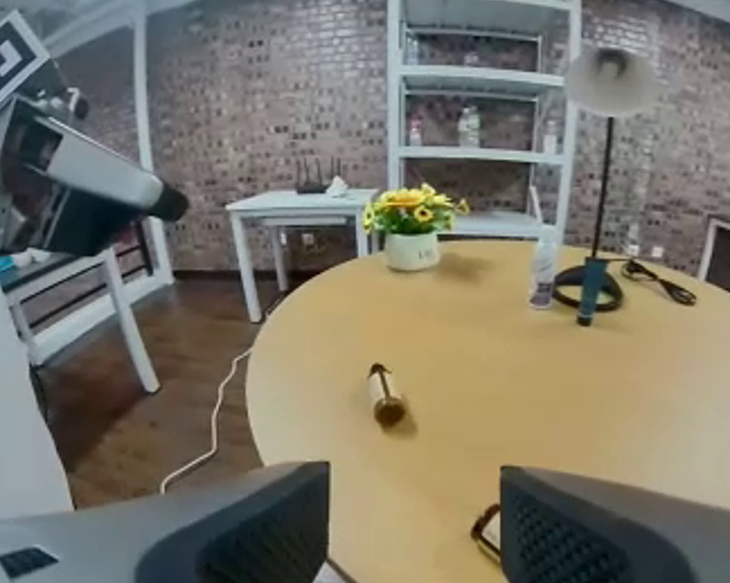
Q: Estimate the camera's range to the spot at pixel (x=348, y=122). Report lengths in cm. Answer in a sentence.
A: Measured from the camera, the spot at pixel (x=348, y=122) is 236cm away.
Q: So which is further, the spot at pixel (x=483, y=165) or the spot at pixel (x=521, y=325)? Answer in a sentence.
A: Of the spot at pixel (x=483, y=165) and the spot at pixel (x=521, y=325), the one sitting further away is the spot at pixel (x=483, y=165).
Q: Where along the depth axis is the spot at pixel (x=215, y=21), counting from the camera, in cm? Answer in a sentence.
A: The spot at pixel (x=215, y=21) sits 224cm from the camera.
Q: I'd like to know the distance between the spot at pixel (x=483, y=165) and the spot at pixel (x=521, y=325). Report lengths in cm. Answer in a sentence.
A: The segment joining the spot at pixel (x=483, y=165) and the spot at pixel (x=521, y=325) has a length of 212cm.
Q: please estimate depth for the spot at pixel (x=532, y=113)
Report lengths in cm. Answer in a sentence.
A: The camera sees the spot at pixel (x=532, y=113) at a depth of 204cm.
Q: The spot at pixel (x=255, y=88) is how far from the camera, in cm? Answer in a sentence.
A: From where the picture was taken, the spot at pixel (x=255, y=88) is about 240cm away.
Q: How far off is the spot at pixel (x=625, y=37) from whoever took this picture, in cm? Answer in a sentence.
A: In this image, the depth of the spot at pixel (x=625, y=37) is roughly 166cm.
